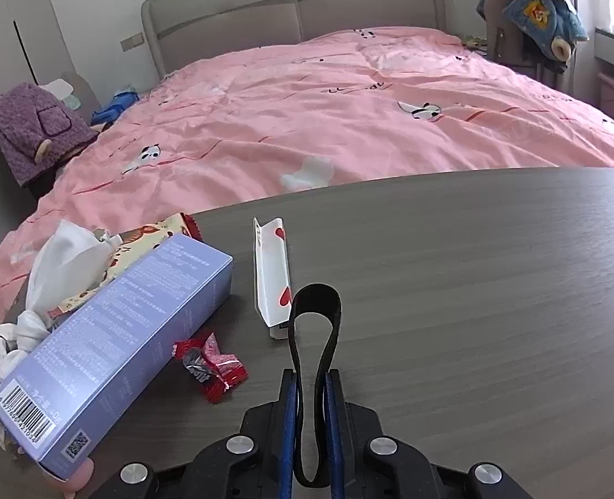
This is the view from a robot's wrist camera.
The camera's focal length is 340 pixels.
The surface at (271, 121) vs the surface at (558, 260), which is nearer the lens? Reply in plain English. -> The surface at (558, 260) is closest.
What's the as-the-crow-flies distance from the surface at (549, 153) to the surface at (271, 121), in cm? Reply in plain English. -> Best guess: 48.5 centimeters.
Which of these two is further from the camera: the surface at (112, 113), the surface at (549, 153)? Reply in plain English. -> The surface at (112, 113), by depth.
